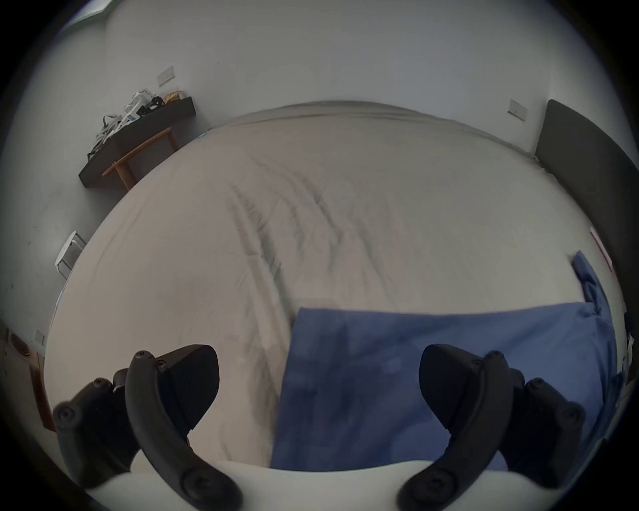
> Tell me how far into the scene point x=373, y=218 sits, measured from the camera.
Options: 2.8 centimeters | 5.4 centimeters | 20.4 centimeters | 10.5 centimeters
20.4 centimeters
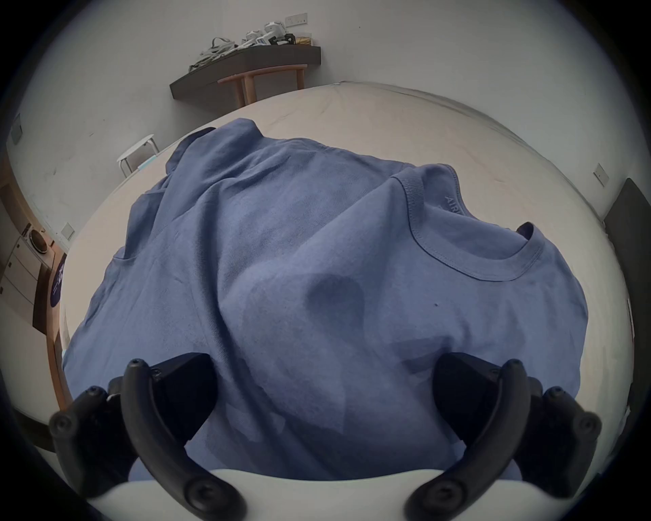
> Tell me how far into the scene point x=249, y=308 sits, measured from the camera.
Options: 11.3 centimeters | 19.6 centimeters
11.3 centimeters
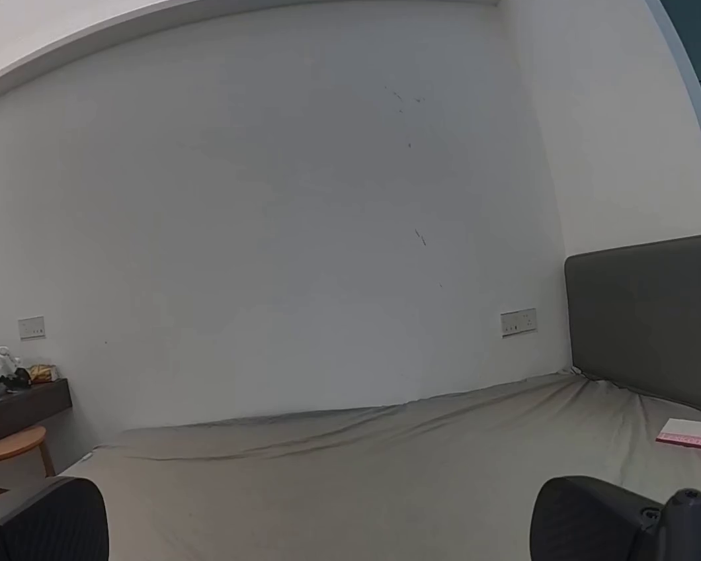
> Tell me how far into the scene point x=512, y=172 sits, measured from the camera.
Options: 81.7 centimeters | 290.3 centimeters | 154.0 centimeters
154.0 centimeters
